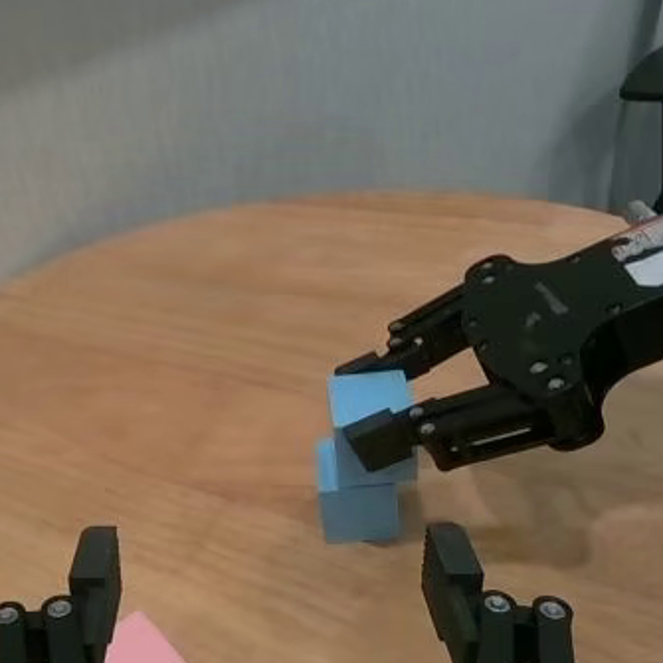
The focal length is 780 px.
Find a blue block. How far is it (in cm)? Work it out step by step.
Location: (353, 513)
Opposite edges: (319, 492), (394, 488)
Apparent span = √((394 - 319)² + (492 - 488)²) = 75 px
True span ≈ 2.9 cm
Depth = focal length · true span / apparent span = 780 · 2.9 / 75 = 30.2 cm
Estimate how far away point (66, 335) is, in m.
0.482
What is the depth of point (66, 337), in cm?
48.0
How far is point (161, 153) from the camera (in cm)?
62.6
